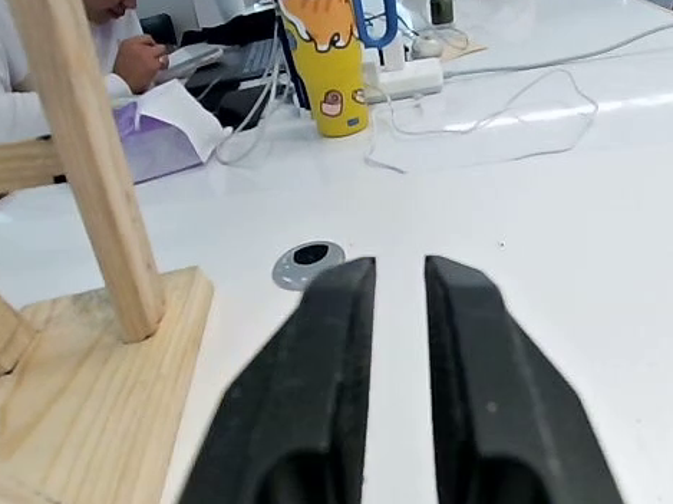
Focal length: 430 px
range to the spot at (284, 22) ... 50.1cm
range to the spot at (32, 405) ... 25.9cm
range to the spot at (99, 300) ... 32.3cm
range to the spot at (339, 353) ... 6.5cm
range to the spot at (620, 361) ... 21.4cm
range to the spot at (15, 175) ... 23.7cm
